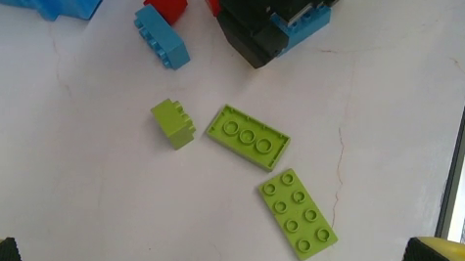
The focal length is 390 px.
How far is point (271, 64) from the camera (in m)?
0.360
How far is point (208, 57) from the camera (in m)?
0.377
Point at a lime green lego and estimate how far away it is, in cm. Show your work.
Location: (306, 230)
Opposite edges: (276, 177), (319, 251)
Size in the image = sqrt((319 - 276)^2 + (251 - 177)^2) = 86 px
Real size ≈ 6.2 cm
Depth = focal length * real size / size in the image = 390 * 6.2 / 86 = 28.1 cm
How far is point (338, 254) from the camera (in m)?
0.280
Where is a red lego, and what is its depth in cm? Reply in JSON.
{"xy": [169, 2], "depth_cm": 38.8}
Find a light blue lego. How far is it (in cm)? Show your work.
Location: (165, 42)
Opposite edges: (140, 9), (182, 64)
Size in the image = sqrt((182 - 140)^2 + (64 - 9)^2) = 69 px
Real size ≈ 6.9 cm
Depth = focal length * real size / size in the image = 390 * 6.9 / 69 = 39.0 cm
